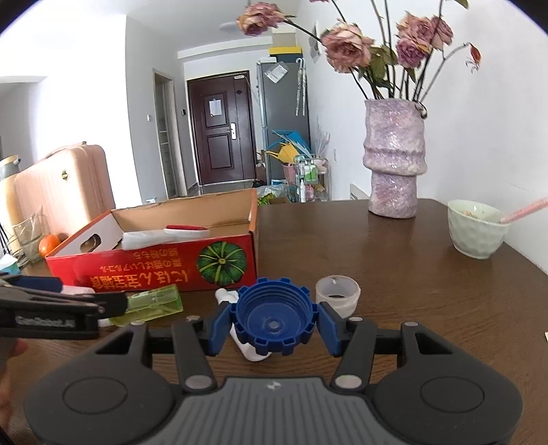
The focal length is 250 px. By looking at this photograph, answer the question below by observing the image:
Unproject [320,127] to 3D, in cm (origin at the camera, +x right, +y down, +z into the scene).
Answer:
(41.5, -111.1, 215.9)

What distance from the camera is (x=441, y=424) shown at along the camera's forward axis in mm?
35

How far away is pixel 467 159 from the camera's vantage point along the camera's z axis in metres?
0.45

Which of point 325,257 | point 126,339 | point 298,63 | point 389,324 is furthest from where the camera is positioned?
point 298,63

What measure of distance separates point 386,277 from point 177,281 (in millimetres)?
261

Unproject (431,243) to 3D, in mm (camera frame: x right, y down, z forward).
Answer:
(261, -6, 371)

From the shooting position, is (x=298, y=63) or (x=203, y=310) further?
(x=298, y=63)

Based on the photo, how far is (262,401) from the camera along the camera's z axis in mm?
49

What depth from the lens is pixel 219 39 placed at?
10.399ft

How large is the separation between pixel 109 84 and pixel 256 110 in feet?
9.10

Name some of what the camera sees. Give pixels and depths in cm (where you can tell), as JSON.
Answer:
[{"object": "translucent cap", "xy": [337, 294]}, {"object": "white spray bottle", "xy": [253, 356]}, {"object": "purple vase", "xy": [394, 161], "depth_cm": 42.2}, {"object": "pale green bowl", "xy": [476, 229], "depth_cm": 28.4}, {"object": "blue ribbed cap", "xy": [274, 318], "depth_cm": 13.9}]

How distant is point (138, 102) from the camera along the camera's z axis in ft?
7.75

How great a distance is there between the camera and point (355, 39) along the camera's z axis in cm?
24.1

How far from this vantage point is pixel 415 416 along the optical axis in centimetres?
4.0

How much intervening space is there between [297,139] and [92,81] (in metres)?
2.53

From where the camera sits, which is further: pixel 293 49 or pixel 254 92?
pixel 254 92

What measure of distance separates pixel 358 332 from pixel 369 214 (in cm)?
46.7

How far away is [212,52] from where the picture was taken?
3483 mm
